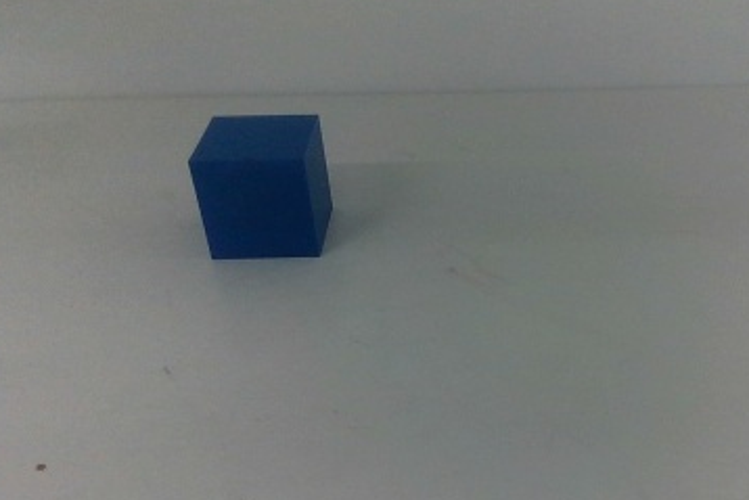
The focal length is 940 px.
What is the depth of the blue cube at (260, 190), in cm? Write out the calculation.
Real size: about 6.8 cm
Edges: (260, 116), (260, 258)
Size in pixels = 258 - 116 = 142 px
Distance from the camera = focal length * real size / size in pixels = 940 * 6.8 / 142 = 45.0 cm
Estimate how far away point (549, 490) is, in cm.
33.1
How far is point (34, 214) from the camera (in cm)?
49.5
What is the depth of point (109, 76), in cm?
62.3
